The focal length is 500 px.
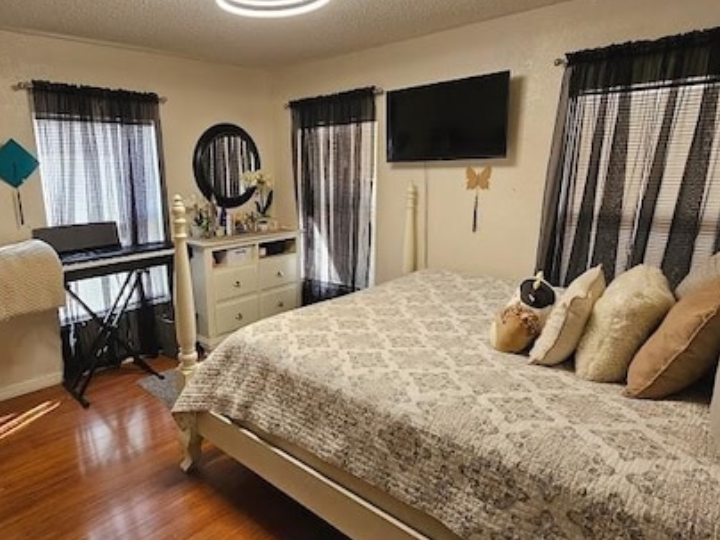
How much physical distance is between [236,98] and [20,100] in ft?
5.77

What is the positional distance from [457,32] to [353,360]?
8.36 feet

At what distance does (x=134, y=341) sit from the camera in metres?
3.69

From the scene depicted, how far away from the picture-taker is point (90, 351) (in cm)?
338

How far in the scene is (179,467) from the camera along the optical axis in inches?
92.3

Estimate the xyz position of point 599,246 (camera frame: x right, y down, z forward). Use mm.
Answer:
(1328, -118, 3094)

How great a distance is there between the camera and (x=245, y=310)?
407cm

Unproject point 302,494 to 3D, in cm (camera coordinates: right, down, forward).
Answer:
(-23, 87, 186)

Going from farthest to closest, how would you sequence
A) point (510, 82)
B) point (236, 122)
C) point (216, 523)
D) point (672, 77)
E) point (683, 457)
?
point (236, 122) → point (510, 82) → point (672, 77) → point (216, 523) → point (683, 457)

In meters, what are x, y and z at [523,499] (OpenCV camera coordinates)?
(0.41, 0.60, 1.34)

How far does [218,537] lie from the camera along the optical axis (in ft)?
6.27

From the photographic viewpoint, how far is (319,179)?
430cm

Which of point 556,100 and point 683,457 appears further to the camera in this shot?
point 556,100

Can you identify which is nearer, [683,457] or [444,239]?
[683,457]

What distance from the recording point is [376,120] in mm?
3940

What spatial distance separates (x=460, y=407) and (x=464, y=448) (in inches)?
6.3

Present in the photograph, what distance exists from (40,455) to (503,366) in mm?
2338

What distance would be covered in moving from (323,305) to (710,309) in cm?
157

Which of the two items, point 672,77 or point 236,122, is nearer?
point 672,77

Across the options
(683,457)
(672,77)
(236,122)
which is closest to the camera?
(683,457)

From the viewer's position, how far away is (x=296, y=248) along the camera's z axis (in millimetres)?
4489

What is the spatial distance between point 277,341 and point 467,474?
94cm

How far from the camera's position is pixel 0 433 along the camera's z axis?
100 inches
